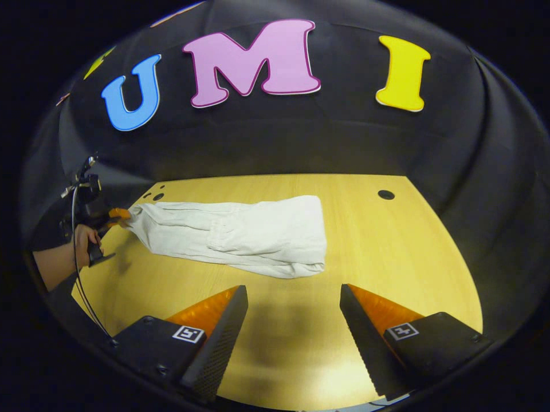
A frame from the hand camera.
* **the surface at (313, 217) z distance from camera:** 40.4 centimeters.
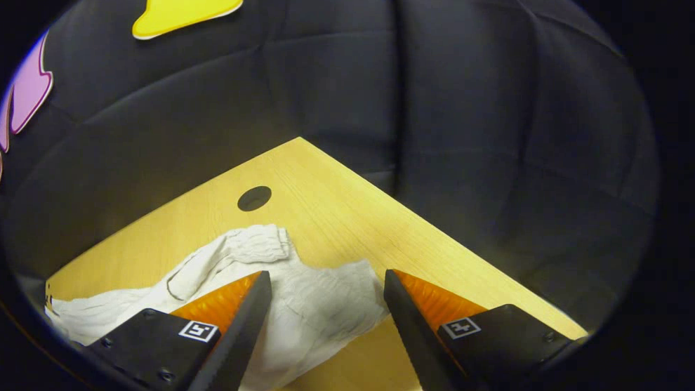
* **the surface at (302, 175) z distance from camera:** 32.4 centimeters.
